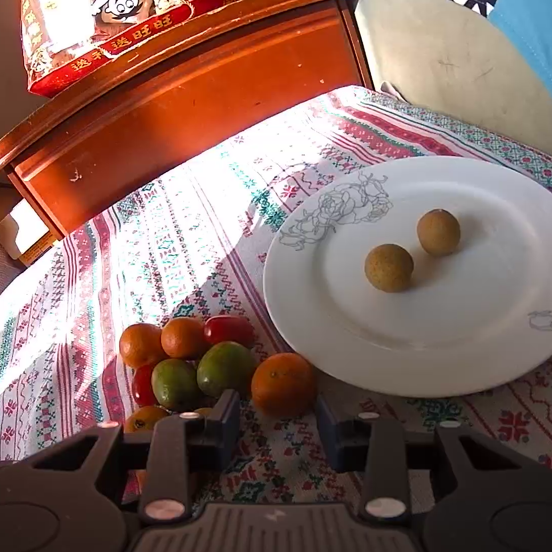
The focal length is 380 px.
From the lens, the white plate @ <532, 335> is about 144 millimetres away.
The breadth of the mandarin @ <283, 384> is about 32 millimetres.
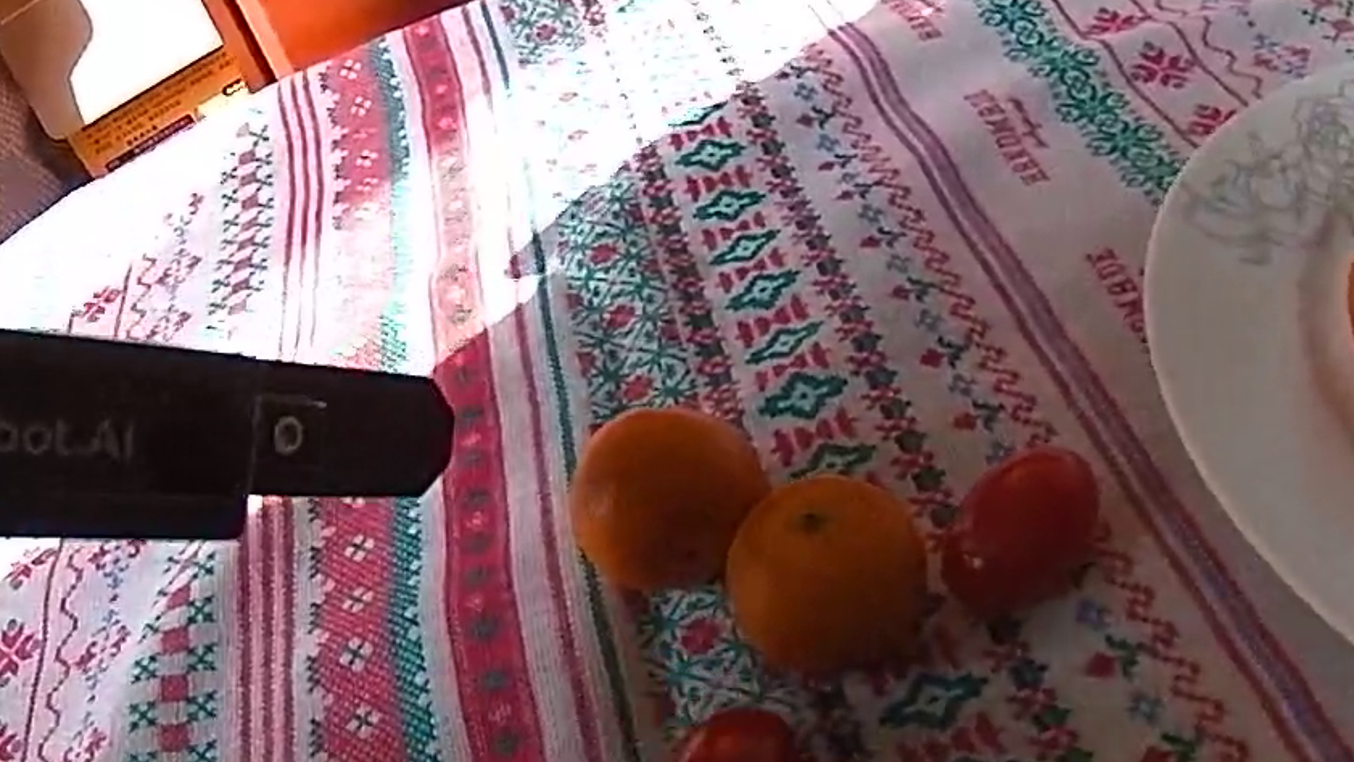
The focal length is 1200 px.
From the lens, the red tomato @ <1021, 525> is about 177 millimetres away.
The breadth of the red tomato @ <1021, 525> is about 29 millimetres.
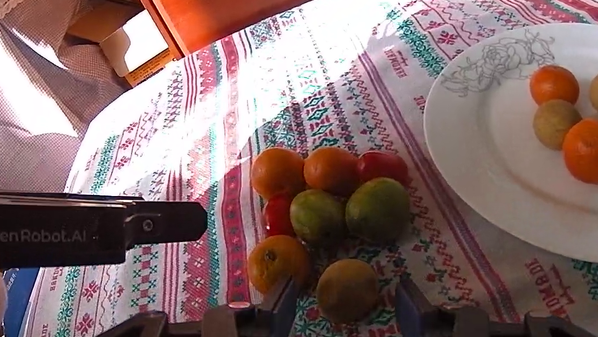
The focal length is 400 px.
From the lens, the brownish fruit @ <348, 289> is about 154 millimetres away.
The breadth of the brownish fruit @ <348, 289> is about 27 millimetres.
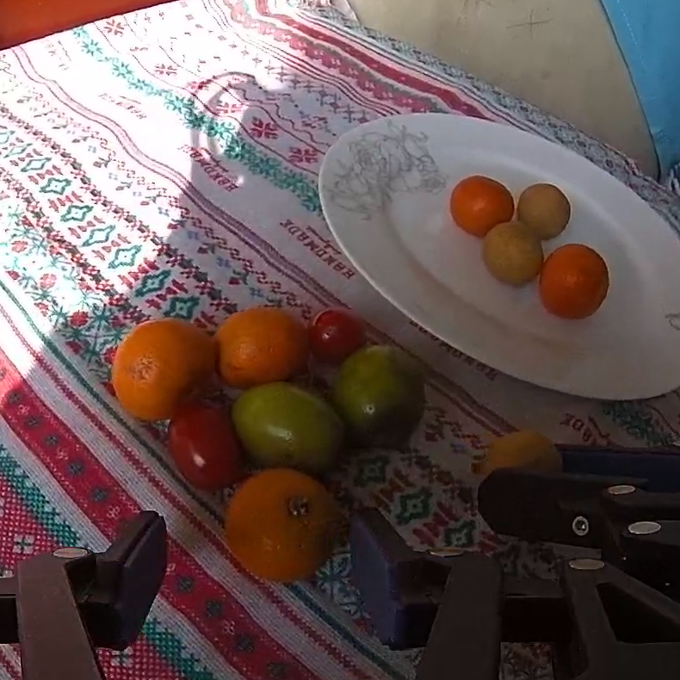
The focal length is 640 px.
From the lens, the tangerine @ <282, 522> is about 161 millimetres away.
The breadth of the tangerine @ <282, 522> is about 30 millimetres.
